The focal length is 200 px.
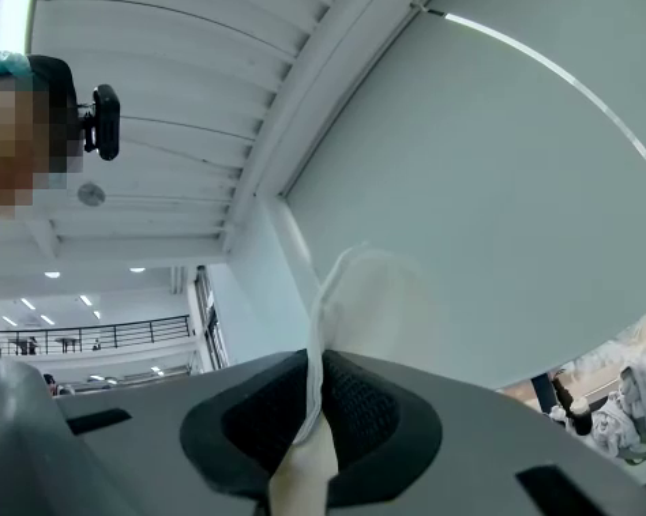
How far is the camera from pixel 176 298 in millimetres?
6153

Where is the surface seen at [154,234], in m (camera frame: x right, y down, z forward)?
(-1.836, -0.246, 1.864)

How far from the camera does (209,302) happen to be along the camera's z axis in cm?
494.5

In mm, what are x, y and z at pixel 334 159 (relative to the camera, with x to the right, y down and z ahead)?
(79, -656, 1293)

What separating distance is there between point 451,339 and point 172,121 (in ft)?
6.968

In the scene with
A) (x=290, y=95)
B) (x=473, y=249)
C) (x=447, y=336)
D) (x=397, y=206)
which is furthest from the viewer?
(x=290, y=95)

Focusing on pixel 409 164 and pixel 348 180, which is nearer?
pixel 409 164

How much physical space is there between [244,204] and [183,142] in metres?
0.760

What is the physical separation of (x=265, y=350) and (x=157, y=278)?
603.0 centimetres

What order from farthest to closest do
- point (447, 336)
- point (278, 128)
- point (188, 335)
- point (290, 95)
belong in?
point (188, 335)
point (278, 128)
point (290, 95)
point (447, 336)

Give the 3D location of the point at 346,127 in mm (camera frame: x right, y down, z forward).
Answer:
(157, -849, 1196)

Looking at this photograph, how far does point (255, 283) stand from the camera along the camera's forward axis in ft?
5.988

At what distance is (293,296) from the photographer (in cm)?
135.4

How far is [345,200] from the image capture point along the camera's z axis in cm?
124.7

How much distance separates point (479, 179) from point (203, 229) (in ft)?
8.101

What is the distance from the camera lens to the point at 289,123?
1.280 metres

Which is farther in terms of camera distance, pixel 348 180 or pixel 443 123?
pixel 348 180

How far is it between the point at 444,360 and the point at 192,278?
7023 millimetres

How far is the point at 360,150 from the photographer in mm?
1134

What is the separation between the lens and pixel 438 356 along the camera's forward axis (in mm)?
856

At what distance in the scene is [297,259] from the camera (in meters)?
1.458

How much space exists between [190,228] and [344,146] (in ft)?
6.057
